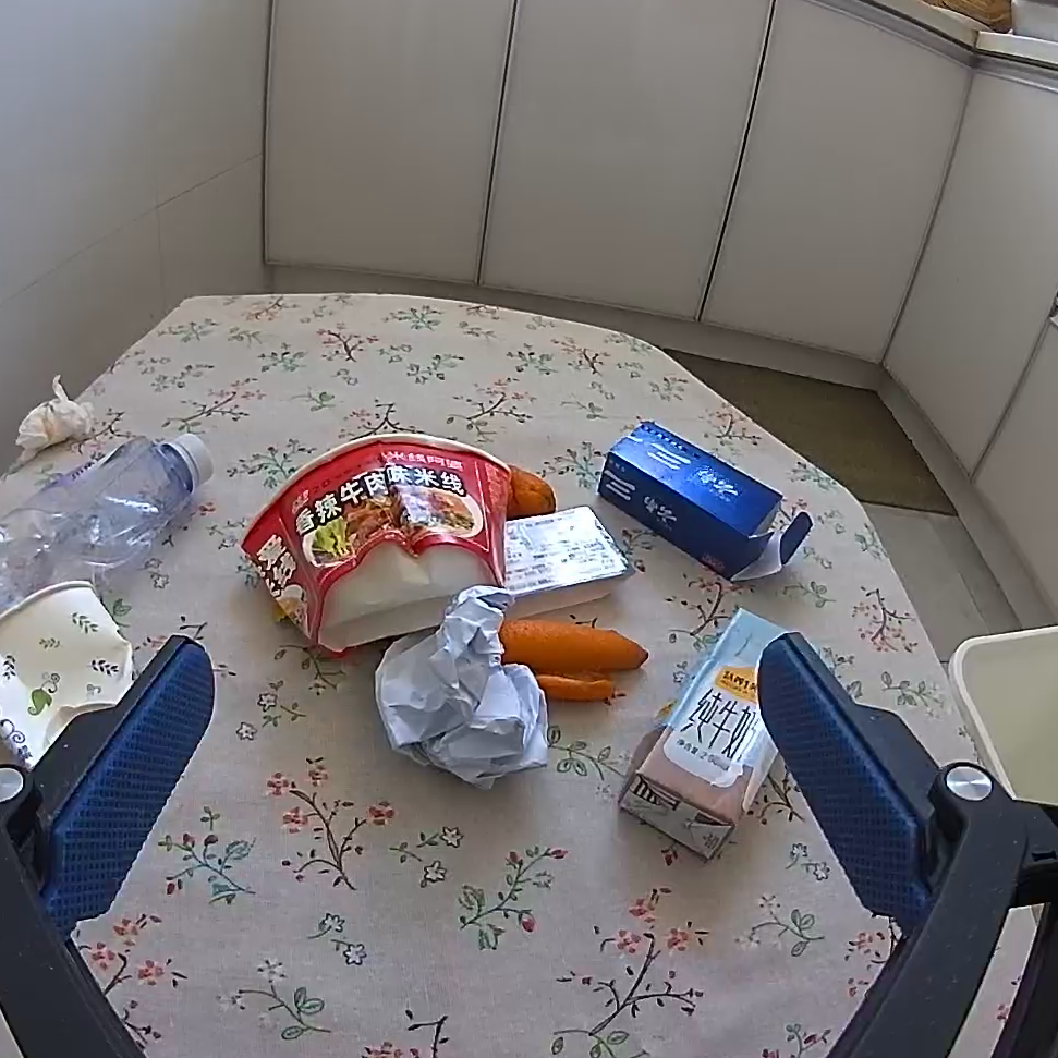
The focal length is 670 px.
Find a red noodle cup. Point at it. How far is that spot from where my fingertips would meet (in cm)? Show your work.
Where the fingertips would meet: at (487, 633), depth ~ 13.1 cm
Red noodle cup: at (377, 530), depth ~ 29.0 cm
Ahead = object depth - fingertip depth = 29.0 - 13.1 = 15.9 cm
Right of the fingertips ~ -4.8 cm
Down from the fingertips ~ -0.3 cm
Distance = sqrt(ahead**2 + right**2 + down**2) = sqrt(15.9**2 + (-4.8)**2 + (-0.3)**2) = 16.6 cm
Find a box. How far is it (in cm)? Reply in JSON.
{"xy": [704, 506], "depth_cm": 37.2}
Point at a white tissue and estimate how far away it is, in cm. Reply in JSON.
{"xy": [479, 727], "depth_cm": 23.4}
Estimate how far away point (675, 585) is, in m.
0.372
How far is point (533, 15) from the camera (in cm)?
87.3
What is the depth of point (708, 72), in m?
0.900
